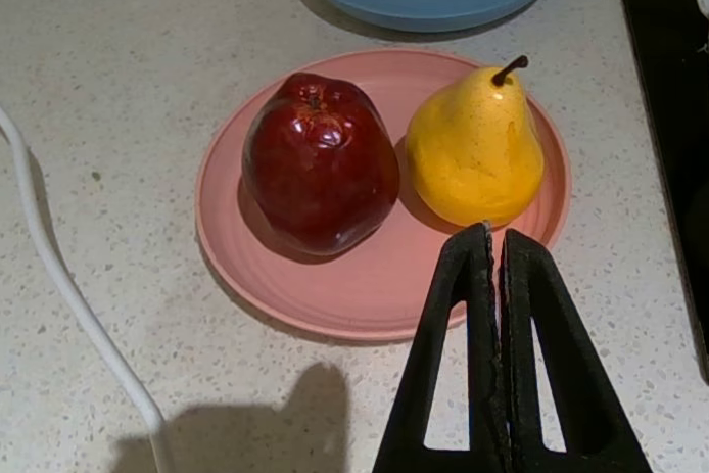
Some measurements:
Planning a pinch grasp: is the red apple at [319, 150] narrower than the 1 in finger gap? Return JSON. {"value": false}
